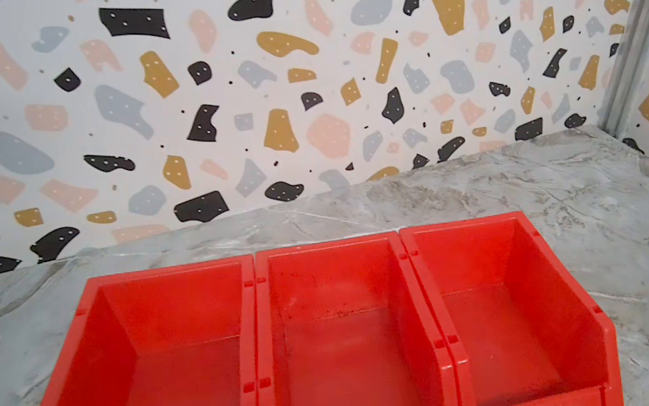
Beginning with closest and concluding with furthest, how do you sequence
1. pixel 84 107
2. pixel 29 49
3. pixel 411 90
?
pixel 29 49, pixel 84 107, pixel 411 90

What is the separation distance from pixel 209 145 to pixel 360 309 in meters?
0.259

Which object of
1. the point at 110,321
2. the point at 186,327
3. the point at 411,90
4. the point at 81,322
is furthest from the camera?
the point at 411,90

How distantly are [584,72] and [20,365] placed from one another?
30.72 inches

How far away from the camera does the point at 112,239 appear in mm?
557

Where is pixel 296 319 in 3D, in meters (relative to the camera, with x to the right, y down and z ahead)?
(-0.023, 0.102, 0.406)

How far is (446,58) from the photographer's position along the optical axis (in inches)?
22.80

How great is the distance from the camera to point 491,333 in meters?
0.364

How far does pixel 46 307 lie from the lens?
46.5 centimetres

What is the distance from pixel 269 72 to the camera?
20.65 inches

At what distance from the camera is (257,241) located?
51.6cm

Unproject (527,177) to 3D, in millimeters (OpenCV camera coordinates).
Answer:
(282, -33, 569)

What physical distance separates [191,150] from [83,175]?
0.105m

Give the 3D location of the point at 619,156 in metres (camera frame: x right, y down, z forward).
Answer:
(0.443, -0.068, 0.595)

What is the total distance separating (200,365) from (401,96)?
38.7cm

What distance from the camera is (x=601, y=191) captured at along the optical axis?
53.0 cm

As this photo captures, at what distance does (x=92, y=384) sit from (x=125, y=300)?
0.065 meters

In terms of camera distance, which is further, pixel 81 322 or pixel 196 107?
pixel 196 107

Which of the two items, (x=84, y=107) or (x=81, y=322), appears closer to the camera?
(x=81, y=322)

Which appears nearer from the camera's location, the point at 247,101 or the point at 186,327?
the point at 186,327

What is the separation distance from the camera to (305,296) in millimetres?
392

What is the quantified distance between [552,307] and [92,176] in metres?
0.475

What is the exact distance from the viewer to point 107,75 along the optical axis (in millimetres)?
482
